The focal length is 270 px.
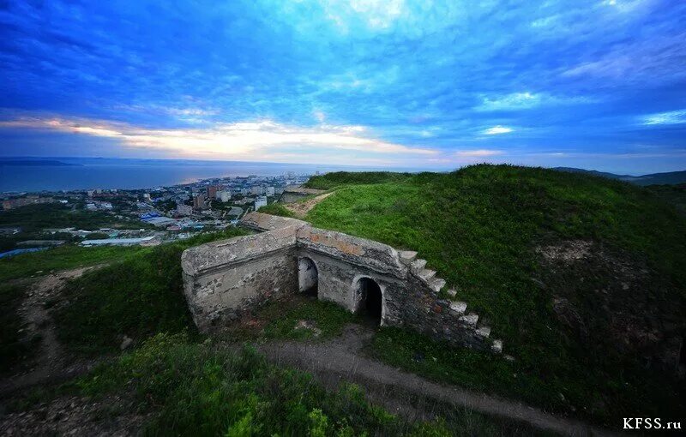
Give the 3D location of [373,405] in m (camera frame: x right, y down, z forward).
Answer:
(0.46, 2.83, 4.02)

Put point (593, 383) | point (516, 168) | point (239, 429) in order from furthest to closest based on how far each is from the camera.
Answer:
point (516, 168) → point (593, 383) → point (239, 429)

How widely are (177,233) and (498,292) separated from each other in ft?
73.0

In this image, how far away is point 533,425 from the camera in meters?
5.57

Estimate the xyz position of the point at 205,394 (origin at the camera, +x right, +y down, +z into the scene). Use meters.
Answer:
(-1.75, 2.24, 3.38)

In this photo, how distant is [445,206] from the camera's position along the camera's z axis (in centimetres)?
1157

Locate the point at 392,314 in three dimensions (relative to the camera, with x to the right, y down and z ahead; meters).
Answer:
(1.57, 3.04, 8.45)

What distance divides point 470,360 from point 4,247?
2886cm

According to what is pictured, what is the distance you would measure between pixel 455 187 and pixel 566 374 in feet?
28.3

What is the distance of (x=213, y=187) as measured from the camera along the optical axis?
43.1m

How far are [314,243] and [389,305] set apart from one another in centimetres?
335

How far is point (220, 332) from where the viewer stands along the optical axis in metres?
8.36

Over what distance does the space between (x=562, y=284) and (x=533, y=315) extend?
1502mm

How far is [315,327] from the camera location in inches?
342

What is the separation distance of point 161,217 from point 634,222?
36240 millimetres

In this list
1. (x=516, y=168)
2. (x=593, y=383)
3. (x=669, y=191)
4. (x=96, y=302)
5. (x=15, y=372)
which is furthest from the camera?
(x=669, y=191)

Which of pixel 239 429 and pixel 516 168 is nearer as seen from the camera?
pixel 239 429

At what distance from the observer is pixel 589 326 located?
672 centimetres

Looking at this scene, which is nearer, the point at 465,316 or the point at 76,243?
the point at 465,316

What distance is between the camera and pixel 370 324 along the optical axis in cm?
891

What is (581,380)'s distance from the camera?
611cm

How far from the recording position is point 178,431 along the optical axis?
9.39 ft

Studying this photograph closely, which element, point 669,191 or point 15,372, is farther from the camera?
point 669,191
